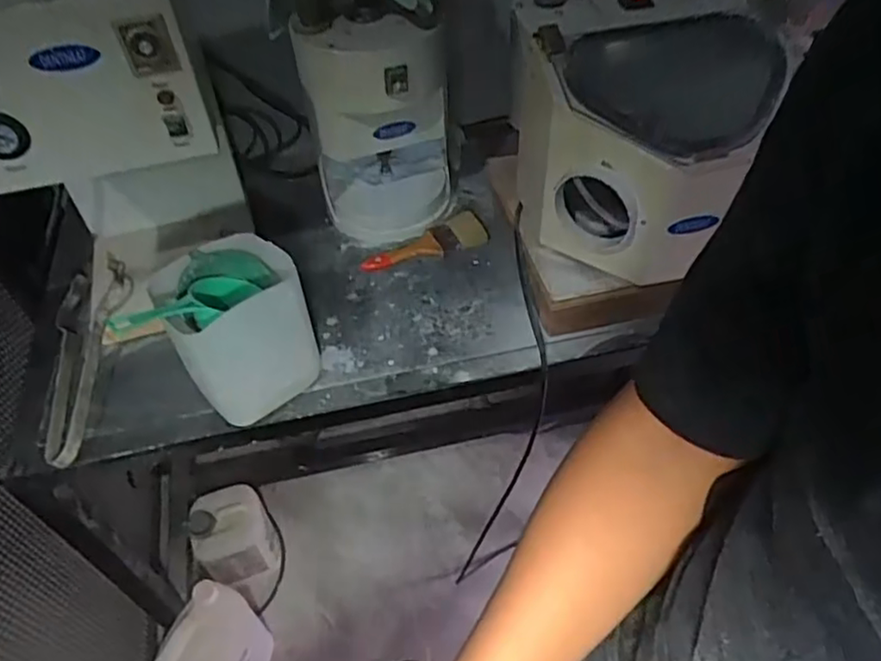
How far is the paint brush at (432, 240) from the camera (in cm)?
102.0
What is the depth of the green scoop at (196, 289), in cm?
74.3
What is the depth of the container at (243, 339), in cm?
79.5
